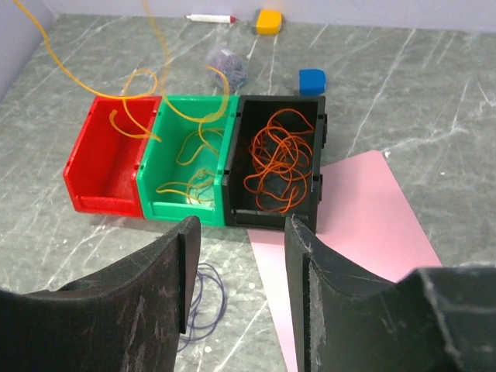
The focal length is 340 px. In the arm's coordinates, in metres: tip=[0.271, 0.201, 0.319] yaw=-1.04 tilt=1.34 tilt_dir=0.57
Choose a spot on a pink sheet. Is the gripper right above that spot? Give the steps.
Pink sheet: at (368, 225)
Spot straight below the gripper: (298, 308)
Error right in the picture ≈ 0.099 m
Error up in the picture ≈ 0.102 m
Picture right, in the arm's axes = (cos(yaw), sin(yaw)) = (cos(-1.04), sin(-1.04)) = (0.506, -0.862)
Picture up, in the arm's axes = (-sin(yaw), cos(yaw)) = (0.862, 0.506)
Move = error right × picture right + error up × picture up = 0.099 × (0.506, -0.862) + 0.102 × (0.862, 0.506) = (0.138, -0.034) m
New position = tip + move = (0.271, 0.201) + (0.138, -0.034) = (0.409, 0.167) m
Distance to move = √(0.138² + (-0.034)²) = 0.142 m
Lined up (within 0.02 m)? 0.142 ≥ 0.02, so no
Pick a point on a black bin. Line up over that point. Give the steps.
Black bin: at (245, 215)
Spot straight below the gripper: (298, 308)
Error right in the picture ≈ -0.058 m
Error up in the picture ≈ 0.111 m
Picture right, in the arm's axes = (cos(yaw), sin(yaw)) = (cos(-1.04), sin(-1.04)) = (0.506, -0.862)
Picture up, in the arm's axes = (-sin(yaw), cos(yaw)) = (0.862, 0.506)
Move = error right × picture right + error up × picture up = -0.058 × (0.506, -0.862) + 0.111 × (0.862, 0.506) = (0.066, 0.106) m
New position = tip + move = (0.271, 0.201) + (0.066, 0.106) = (0.337, 0.307) m
Distance to move = √(0.066² + 0.106²) = 0.125 m
Lined up already (within 0.02 m)? 0.125 ≥ 0.02, so no
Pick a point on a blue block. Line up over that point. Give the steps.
Blue block: at (311, 75)
Spot straight below the gripper: (298, 308)
Error right in the picture ≈ 0.043 m
Error up in the picture ≈ 0.350 m
Picture right, in the arm's axes = (cos(yaw), sin(yaw)) = (cos(-1.04), sin(-1.04)) = (0.506, -0.862)
Picture up, in the arm's axes = (-sin(yaw), cos(yaw)) = (0.862, 0.506)
Move = error right × picture right + error up × picture up = 0.043 × (0.506, -0.862) + 0.350 × (0.862, 0.506) = (0.323, 0.140) m
New position = tip + move = (0.271, 0.201) + (0.323, 0.140) = (0.594, 0.341) m
Distance to move = √(0.323² + 0.140²) = 0.352 m
Lined up already (within 0.02 m)? 0.352 ≥ 0.02, so no
